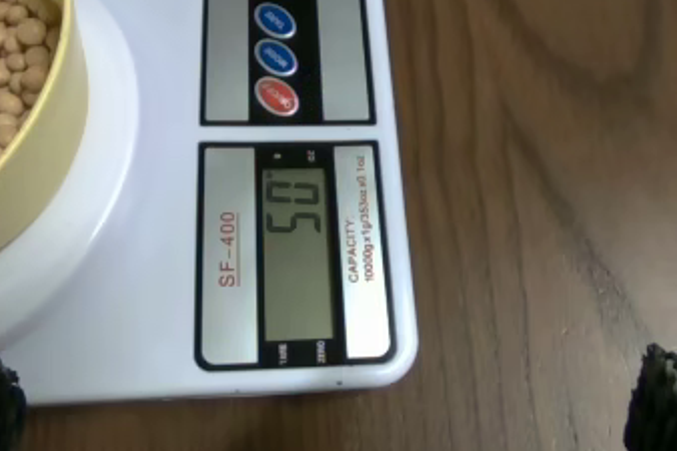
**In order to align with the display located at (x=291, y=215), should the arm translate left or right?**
Left.

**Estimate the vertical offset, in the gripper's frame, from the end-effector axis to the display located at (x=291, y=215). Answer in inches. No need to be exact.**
Down 1 inch.

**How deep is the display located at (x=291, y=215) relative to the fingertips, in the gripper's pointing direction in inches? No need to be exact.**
4 inches.

